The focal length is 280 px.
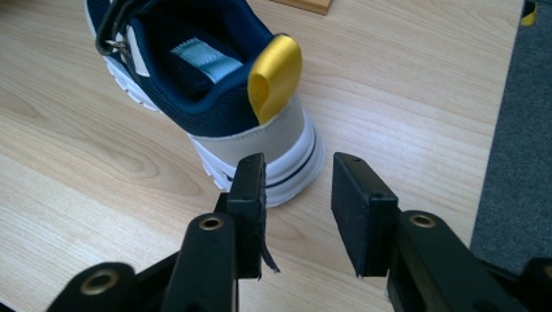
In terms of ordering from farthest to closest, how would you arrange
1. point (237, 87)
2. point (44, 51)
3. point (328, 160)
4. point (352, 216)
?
point (44, 51) > point (328, 160) > point (237, 87) > point (352, 216)

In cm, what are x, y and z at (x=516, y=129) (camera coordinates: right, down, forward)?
(72.6, -8.0, 84.7)

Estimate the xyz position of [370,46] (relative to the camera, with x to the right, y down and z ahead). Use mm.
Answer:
(80, -93, 238)

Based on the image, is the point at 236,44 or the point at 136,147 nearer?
the point at 236,44

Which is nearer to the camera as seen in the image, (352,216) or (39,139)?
(352,216)

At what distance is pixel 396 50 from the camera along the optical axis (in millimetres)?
235

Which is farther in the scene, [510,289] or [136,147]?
[136,147]

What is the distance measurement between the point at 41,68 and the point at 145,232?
0.18 meters

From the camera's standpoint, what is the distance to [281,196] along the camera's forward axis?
18.1 cm

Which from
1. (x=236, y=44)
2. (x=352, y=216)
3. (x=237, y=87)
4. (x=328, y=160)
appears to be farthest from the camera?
(x=328, y=160)

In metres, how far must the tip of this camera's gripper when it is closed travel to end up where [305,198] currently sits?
0.09

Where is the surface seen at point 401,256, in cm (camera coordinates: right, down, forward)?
(3.1, 2.5, 7.0)

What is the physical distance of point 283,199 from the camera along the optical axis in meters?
0.18

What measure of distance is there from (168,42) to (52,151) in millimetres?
134

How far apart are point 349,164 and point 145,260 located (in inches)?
6.41

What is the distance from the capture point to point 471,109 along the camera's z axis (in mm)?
214

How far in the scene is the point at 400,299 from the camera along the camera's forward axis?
0.07 meters

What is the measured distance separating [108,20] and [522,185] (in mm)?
1033

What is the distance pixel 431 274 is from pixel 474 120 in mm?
204

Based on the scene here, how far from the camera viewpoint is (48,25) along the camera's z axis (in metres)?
0.26

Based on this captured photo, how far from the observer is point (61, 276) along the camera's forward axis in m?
0.19

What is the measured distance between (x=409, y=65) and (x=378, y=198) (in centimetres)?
19.6

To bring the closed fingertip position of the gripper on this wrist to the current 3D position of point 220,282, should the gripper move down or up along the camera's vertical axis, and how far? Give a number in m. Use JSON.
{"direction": "down", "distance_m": 0.018}

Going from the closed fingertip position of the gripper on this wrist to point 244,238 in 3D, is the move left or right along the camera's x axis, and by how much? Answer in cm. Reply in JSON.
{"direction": "left", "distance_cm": 1.7}

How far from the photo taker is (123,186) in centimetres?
20.8

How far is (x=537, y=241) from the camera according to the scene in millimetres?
752

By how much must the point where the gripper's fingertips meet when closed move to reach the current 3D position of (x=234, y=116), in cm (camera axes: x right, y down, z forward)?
(-2.7, -2.4, 1.4)
